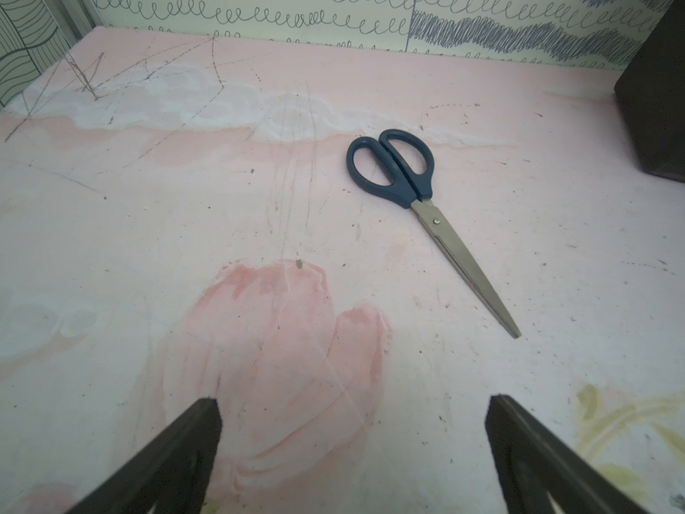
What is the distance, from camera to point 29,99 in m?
0.26

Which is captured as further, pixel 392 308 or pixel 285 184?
pixel 285 184

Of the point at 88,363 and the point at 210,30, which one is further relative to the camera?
the point at 210,30

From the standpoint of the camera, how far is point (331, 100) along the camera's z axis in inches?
10.80

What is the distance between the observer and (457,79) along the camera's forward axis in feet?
1.00

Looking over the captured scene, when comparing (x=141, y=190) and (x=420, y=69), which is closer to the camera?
(x=141, y=190)

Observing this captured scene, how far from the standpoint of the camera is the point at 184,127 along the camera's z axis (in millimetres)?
245

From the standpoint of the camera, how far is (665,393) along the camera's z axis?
0.475ft

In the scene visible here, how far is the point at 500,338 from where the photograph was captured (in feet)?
0.52

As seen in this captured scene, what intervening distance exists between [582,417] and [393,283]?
0.11 m

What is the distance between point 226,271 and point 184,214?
55 mm

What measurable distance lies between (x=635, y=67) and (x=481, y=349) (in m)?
0.33

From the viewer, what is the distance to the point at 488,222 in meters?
0.20

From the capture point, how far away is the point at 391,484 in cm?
12.4

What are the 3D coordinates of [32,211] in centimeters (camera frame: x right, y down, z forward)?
(-20.2, -2.8, 19.5)

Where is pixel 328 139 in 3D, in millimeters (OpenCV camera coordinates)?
(-11, -93, 243)

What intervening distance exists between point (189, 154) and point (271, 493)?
0.22 m
